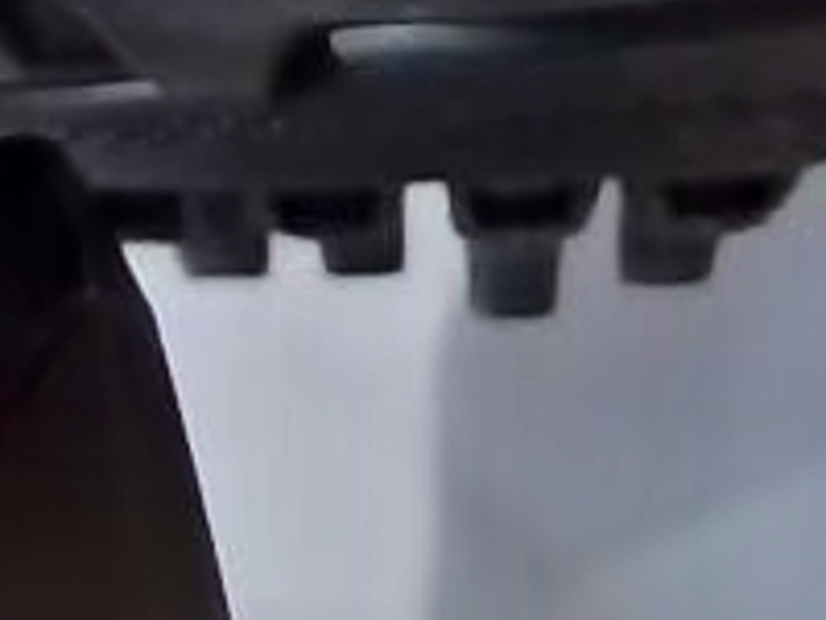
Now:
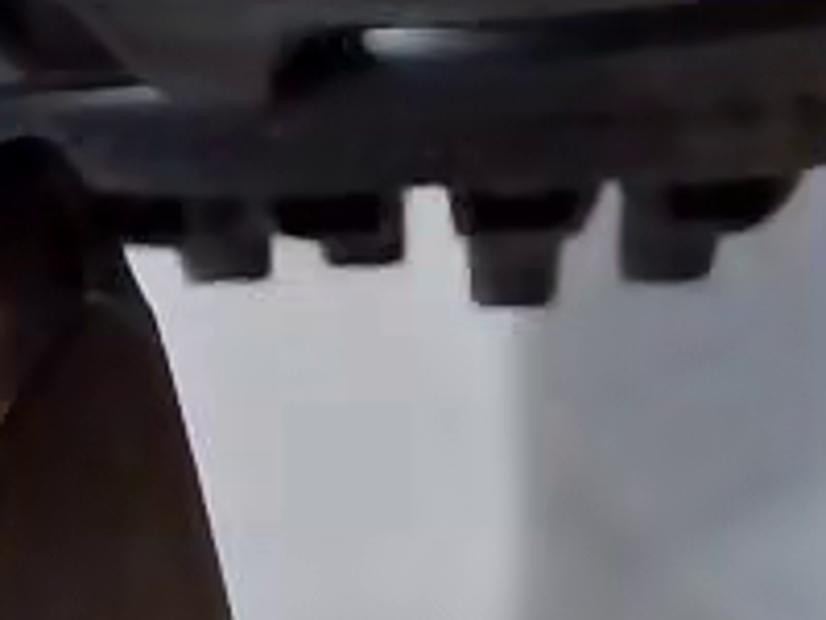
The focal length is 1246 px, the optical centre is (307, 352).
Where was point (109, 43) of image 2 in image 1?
on the gripper
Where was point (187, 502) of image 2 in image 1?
on the gripper
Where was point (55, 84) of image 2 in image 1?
on the gripper
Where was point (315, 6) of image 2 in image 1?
on the gripper
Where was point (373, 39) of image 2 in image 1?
on the gripper
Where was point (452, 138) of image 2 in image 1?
on the gripper
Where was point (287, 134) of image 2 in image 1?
on the gripper
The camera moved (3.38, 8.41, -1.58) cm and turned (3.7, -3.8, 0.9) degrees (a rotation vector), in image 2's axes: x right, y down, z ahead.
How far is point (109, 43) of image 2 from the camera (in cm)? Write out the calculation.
Same point in image 1: it moves with the camera, so can't triangulate
Estimated depth: about 6.8 cm
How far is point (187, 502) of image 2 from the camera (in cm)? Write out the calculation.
Same point in image 1: it moves with the camera, so can't triangulate
Estimated depth: about 8.5 cm
